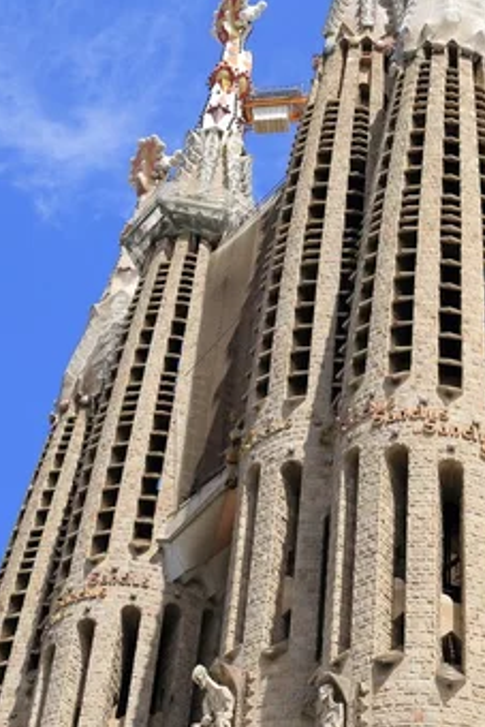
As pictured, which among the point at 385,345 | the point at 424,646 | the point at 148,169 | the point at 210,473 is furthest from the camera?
the point at 148,169

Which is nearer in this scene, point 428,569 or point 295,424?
point 428,569

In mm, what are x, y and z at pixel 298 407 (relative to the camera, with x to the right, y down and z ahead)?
(1022, 805, 32318)

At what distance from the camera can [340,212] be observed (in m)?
37.6

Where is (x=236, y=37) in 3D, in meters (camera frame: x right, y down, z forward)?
(-0.20, -10.36, 56.26)

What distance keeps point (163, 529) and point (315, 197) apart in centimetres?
799

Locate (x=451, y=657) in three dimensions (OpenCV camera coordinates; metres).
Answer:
(3.15, 4.42, 26.27)

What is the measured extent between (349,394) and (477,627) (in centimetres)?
572

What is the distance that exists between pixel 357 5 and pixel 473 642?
24463mm

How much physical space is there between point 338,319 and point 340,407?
13.5ft

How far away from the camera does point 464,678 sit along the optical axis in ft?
82.4

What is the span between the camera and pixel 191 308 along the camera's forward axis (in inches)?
1664

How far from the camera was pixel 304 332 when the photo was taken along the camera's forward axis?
3426 cm

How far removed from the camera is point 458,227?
3267 centimetres

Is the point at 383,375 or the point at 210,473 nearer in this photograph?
the point at 383,375

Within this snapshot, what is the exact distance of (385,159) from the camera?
3559 centimetres

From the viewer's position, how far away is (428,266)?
3154 centimetres

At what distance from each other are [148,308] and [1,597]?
25.4 ft

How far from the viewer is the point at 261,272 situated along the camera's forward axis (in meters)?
39.9

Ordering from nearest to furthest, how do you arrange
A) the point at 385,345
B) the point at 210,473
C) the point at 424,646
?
the point at 424,646 < the point at 385,345 < the point at 210,473

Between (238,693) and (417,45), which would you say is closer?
(238,693)

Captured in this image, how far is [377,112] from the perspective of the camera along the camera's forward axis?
41.5 meters

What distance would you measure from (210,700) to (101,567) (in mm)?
8038
